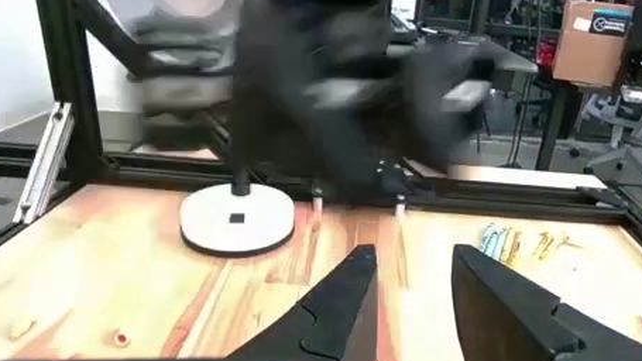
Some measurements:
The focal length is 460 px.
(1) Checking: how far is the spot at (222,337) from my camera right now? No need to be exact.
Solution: Approximately 15 inches.
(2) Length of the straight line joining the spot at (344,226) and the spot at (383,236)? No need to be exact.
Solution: Straight line: 2 inches.
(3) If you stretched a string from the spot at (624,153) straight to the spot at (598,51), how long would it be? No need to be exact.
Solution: Approximately 58 inches.
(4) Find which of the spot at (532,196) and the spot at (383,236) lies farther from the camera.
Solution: The spot at (532,196) is further away.
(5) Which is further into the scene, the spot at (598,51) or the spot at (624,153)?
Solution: The spot at (624,153) is the more distant one.
